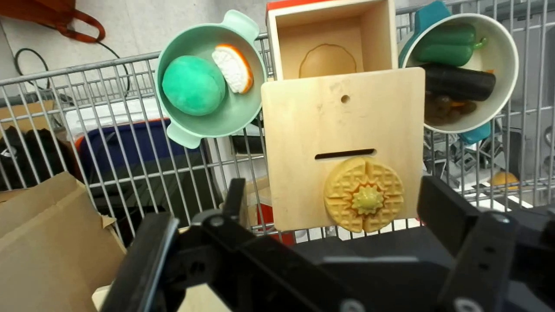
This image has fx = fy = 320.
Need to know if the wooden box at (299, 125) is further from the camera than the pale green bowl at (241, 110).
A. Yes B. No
B
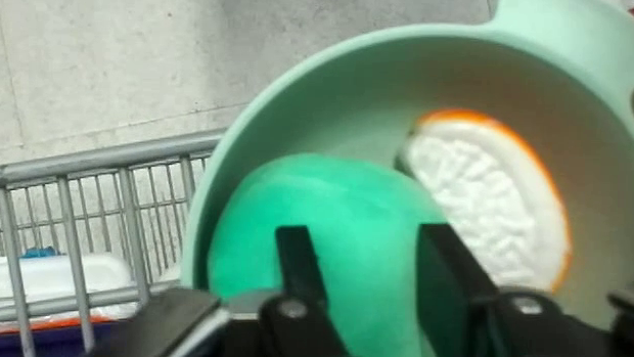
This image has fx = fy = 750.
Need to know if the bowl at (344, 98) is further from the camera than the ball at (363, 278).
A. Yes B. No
A
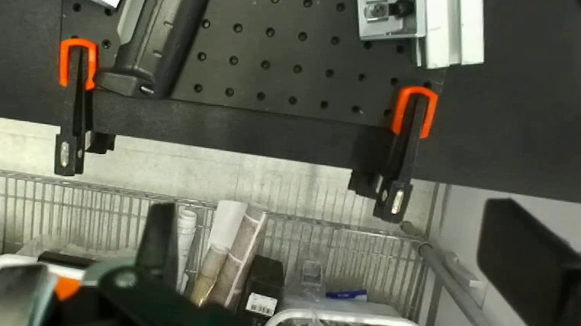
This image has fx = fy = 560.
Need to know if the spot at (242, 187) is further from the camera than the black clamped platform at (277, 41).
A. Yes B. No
A
